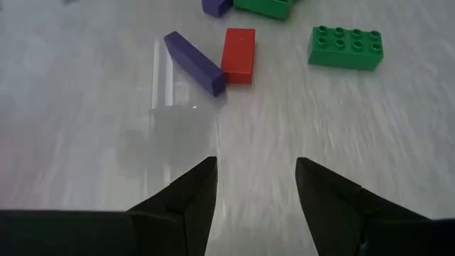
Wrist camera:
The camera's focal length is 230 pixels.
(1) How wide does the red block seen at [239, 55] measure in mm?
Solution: Around 30 mm.
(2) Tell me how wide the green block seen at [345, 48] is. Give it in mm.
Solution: Around 37 mm.
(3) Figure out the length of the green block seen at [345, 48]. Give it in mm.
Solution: Around 64 mm.
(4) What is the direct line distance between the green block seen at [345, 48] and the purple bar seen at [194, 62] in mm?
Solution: Around 142 mm.
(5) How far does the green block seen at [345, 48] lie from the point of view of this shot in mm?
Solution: Around 215 mm.
